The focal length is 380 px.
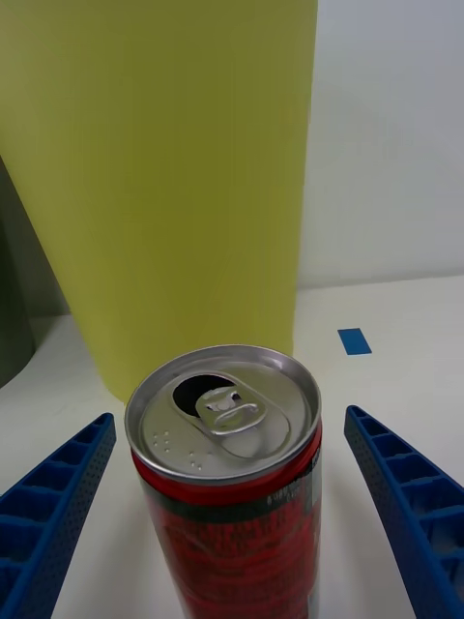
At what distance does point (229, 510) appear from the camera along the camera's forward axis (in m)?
0.08

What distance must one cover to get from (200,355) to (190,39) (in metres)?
0.12

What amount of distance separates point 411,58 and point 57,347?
38.6 cm

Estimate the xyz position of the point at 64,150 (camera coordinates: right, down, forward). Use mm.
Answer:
(-74, -72, 168)

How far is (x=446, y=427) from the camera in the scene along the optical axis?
21.7 cm

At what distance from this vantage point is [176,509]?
86 mm

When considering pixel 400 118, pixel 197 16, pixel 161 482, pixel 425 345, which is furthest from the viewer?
pixel 400 118

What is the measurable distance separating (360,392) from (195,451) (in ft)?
0.62

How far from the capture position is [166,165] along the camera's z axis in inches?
6.74

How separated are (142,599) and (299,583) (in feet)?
0.27

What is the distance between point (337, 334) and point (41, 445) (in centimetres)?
23.3

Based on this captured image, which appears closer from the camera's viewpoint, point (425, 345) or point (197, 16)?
point (197, 16)

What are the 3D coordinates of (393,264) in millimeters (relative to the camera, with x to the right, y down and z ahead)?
(168, -47, 390)

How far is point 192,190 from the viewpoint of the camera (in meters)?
0.18

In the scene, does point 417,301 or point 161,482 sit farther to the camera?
point 417,301

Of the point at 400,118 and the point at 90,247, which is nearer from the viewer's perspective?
the point at 90,247

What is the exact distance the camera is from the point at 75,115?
0.16 m

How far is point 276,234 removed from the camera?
0.721 feet

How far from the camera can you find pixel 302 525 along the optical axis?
0.10 metres

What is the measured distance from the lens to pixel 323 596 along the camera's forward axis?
148 mm

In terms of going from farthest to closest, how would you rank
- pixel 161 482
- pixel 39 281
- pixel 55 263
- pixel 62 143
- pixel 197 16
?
pixel 39 281 → pixel 55 263 → pixel 62 143 → pixel 197 16 → pixel 161 482

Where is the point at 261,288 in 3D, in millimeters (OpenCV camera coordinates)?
(18, -13, 227)

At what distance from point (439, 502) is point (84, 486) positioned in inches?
4.03
